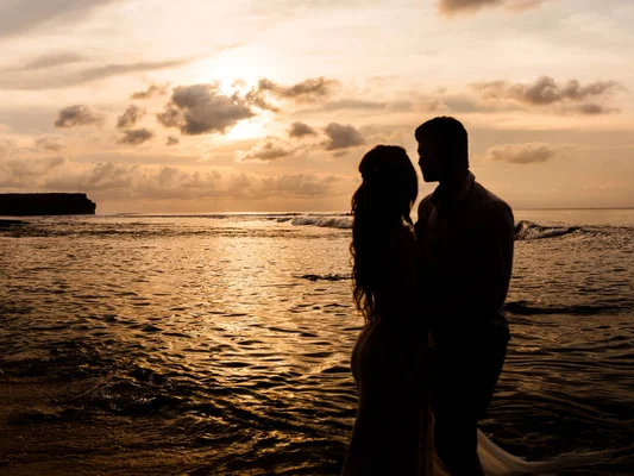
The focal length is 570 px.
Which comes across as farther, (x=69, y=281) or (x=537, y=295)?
(x=69, y=281)

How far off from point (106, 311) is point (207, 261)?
14127 mm

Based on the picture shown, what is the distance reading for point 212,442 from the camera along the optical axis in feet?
20.5

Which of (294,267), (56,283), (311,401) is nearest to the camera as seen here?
(311,401)

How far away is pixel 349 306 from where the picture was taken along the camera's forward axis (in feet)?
48.9

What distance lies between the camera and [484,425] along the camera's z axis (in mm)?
6713

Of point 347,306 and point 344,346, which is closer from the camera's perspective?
point 344,346

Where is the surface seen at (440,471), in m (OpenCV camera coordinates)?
(0.84, 1.58, 3.86)

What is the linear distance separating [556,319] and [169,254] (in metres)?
23.0

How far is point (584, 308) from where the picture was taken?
13785mm

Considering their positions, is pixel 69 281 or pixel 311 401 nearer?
pixel 311 401

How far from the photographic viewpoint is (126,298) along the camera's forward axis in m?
15.9

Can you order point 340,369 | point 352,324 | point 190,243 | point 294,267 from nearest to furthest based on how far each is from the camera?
point 340,369
point 352,324
point 294,267
point 190,243

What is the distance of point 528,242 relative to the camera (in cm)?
3783

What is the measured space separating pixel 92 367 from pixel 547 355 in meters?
7.53

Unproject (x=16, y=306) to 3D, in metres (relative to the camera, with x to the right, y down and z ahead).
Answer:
(-7.49, 1.70, 14.23)

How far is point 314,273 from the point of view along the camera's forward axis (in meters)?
22.4

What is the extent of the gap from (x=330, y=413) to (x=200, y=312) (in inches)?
297

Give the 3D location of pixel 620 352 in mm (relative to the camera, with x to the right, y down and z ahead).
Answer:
(5196, 1967, 9766)

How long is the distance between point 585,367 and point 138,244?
3437 centimetres

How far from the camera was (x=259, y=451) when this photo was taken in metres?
6.00

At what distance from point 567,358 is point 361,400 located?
23.2 ft

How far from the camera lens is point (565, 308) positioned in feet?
45.6
